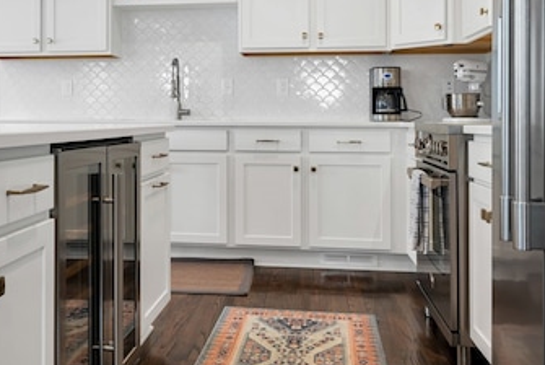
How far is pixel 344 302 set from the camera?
3396 millimetres

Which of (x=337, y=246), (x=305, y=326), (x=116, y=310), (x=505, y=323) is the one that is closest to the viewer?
(x=505, y=323)

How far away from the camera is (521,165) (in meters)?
1.25

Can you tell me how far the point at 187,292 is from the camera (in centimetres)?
343

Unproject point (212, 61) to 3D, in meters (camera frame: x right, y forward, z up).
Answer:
(-0.42, 4.52, 0.85)

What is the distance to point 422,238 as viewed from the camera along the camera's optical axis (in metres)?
2.83

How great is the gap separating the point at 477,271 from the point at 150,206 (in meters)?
1.16

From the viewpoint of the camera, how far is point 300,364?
2.43 metres

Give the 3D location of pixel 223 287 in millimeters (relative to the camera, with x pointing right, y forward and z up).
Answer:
(-271, 3550, -570)

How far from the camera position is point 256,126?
398 centimetres

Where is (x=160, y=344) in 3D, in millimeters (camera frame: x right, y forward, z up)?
(-458, 2623, -657)

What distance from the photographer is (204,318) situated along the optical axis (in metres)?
2.99

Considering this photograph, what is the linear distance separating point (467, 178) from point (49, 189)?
1.64 metres

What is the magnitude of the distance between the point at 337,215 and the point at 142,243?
2.04 m

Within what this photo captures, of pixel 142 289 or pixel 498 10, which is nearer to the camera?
pixel 498 10

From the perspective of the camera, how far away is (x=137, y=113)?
4.57 m

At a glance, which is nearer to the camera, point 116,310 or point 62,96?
point 116,310

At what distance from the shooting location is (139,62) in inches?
179

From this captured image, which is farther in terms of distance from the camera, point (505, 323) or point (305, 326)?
point (305, 326)

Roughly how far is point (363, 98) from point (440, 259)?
6.30 feet

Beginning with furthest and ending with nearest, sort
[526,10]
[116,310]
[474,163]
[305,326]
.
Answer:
1. [305,326]
2. [474,163]
3. [116,310]
4. [526,10]

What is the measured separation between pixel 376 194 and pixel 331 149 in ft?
1.25

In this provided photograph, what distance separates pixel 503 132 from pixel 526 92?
0.11 m
